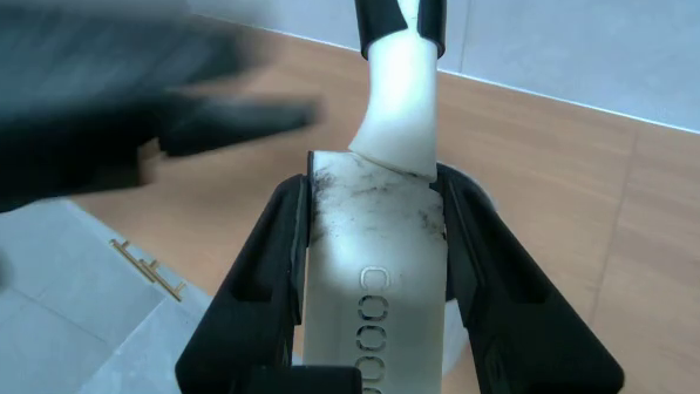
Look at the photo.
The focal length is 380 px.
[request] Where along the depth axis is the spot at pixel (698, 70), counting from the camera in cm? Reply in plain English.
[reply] It's roughly 55.4 cm from the lens.
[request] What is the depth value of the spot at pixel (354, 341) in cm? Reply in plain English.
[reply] Its depth is about 11.9 cm.
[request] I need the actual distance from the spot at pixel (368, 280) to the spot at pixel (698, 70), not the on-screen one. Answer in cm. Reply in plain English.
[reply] I get 69.3 cm.
